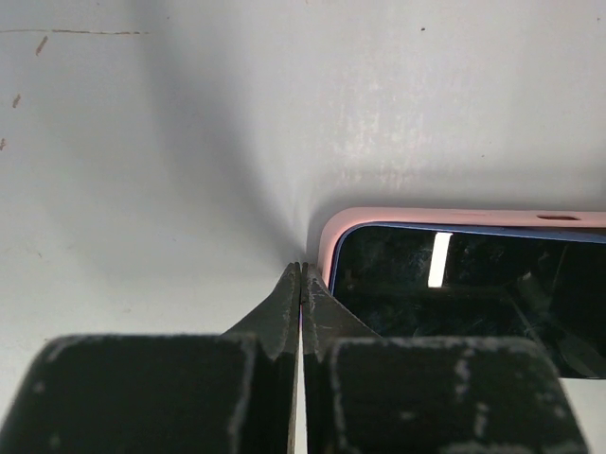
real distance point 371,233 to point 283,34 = 7 centimeters
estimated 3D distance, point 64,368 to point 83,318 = 14 centimeters
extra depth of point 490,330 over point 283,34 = 4 centimeters
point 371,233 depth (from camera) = 13 centimeters
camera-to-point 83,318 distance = 15 centimeters
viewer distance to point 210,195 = 14 centimeters
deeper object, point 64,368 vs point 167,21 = Point 167,21
